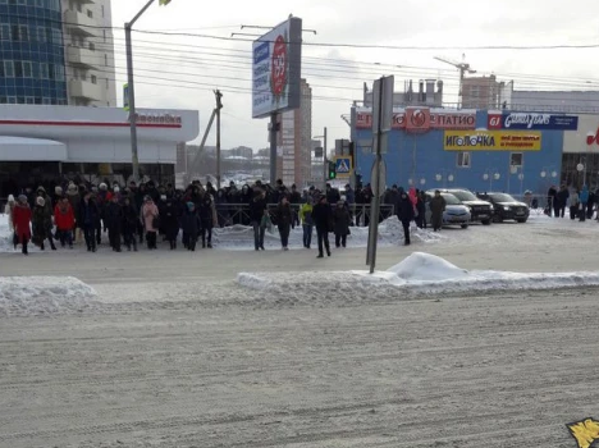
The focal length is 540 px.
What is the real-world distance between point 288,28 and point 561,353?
18466 millimetres

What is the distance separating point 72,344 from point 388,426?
3802 millimetres

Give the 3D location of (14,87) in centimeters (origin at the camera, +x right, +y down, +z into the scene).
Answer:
(-2513, -1203, 4713)

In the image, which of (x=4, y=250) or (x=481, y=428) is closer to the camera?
(x=481, y=428)

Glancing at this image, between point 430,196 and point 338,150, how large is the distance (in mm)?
4330

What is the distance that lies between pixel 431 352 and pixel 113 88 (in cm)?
6207

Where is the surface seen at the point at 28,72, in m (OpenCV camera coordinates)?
(-23.95, -13.42, 47.28)

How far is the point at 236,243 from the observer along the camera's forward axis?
53.9 ft

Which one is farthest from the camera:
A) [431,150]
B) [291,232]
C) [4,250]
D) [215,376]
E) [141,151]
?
[431,150]

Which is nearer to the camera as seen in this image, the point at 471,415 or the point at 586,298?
the point at 471,415

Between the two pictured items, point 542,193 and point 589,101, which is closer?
point 542,193

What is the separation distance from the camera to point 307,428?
4.10 meters

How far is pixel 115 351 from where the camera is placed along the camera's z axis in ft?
19.4

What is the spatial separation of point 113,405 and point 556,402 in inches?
149

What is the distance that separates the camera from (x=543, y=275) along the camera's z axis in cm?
1021

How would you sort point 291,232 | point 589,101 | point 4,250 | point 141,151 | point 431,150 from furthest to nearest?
1. point 589,101
2. point 431,150
3. point 141,151
4. point 291,232
5. point 4,250

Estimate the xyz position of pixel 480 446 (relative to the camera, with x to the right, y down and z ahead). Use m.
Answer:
(1.30, 1.59, 3.87)

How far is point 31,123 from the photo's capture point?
2855 centimetres

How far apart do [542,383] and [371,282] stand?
419cm

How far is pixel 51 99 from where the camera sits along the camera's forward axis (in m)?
48.4

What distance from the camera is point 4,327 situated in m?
6.68

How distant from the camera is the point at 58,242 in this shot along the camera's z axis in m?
15.6

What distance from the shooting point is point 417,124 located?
39570 millimetres
